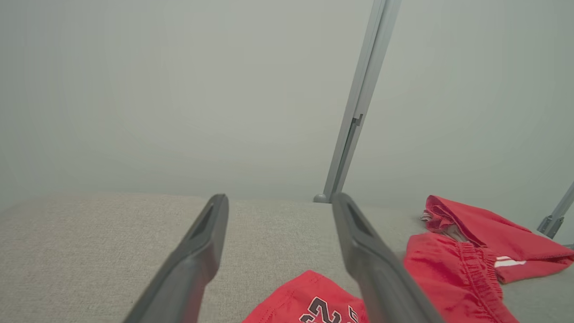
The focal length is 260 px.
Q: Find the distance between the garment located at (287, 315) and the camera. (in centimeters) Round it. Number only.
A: 24
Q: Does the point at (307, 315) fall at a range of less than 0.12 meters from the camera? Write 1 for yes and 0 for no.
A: 0
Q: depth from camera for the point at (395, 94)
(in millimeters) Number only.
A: 744
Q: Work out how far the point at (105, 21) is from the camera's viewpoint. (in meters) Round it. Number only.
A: 0.56
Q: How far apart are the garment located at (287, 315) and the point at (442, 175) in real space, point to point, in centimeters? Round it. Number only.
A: 84
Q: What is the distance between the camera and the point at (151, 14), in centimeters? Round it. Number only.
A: 57
